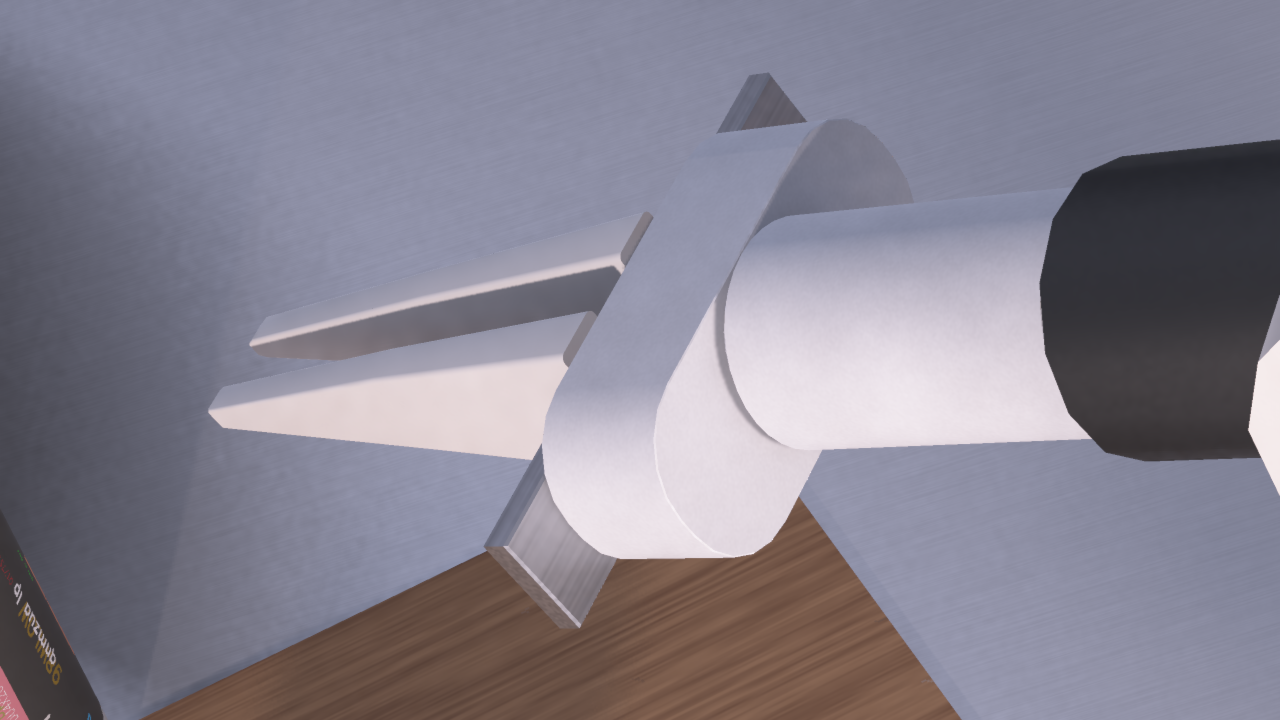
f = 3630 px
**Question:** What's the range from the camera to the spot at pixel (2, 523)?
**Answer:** 91.1 cm

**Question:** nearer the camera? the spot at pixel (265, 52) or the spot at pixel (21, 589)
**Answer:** the spot at pixel (21, 589)

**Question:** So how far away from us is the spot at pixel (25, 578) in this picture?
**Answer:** 91.9 cm

